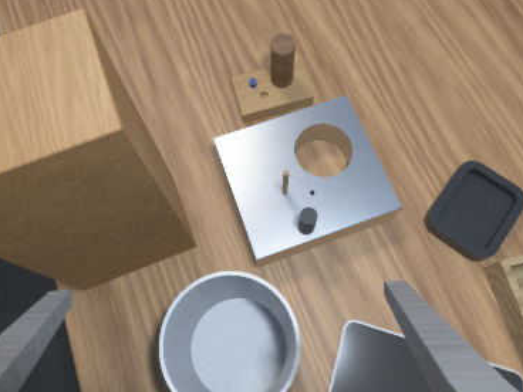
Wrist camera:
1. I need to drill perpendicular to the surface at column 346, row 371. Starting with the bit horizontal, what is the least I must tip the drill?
90°
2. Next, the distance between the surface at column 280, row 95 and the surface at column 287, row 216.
13.2 centimeters
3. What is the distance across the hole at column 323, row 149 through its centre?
5.3 centimeters
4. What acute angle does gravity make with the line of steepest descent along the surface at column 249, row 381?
90°
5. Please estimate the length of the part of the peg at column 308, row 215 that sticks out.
3.5 centimeters
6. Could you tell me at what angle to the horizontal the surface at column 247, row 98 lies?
0°
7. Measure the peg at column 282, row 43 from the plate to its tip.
6.0 centimeters
